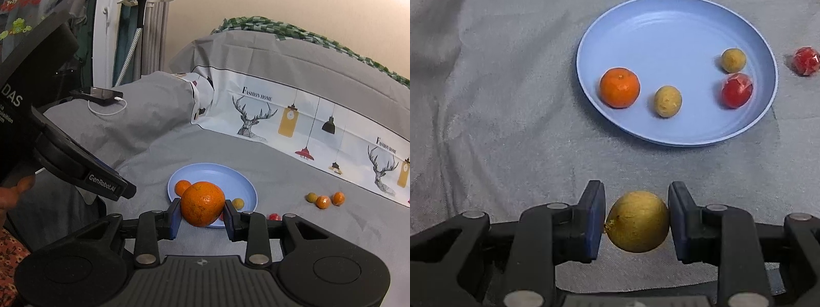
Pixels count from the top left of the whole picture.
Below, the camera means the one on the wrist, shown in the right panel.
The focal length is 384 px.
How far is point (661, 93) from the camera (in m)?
0.352
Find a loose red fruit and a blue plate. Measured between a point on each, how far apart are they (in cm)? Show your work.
Loose red fruit: pixel (807, 61), depth ≈ 38.5 cm
Blue plate: pixel (650, 22), depth ≈ 43.1 cm
Gap across the image ≈ 17.6 cm
Depth gap = 43.1 - 38.5 = 4.6 cm
Straight-line distance = sqrt(gap across the image^2 + depth gap^2) = sqrt(17.6^2 + 4.6^2) = 18.2 cm
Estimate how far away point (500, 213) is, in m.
0.297
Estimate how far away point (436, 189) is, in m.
0.271
